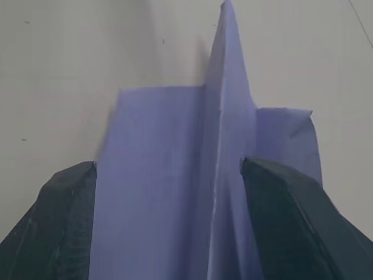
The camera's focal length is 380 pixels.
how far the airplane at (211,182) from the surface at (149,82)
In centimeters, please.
5.2

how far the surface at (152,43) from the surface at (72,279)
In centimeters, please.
11.0

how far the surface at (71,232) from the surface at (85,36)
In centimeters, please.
8.9

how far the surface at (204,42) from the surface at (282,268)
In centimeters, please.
12.3

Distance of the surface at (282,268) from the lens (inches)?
3.0

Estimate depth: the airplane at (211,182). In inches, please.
4.5

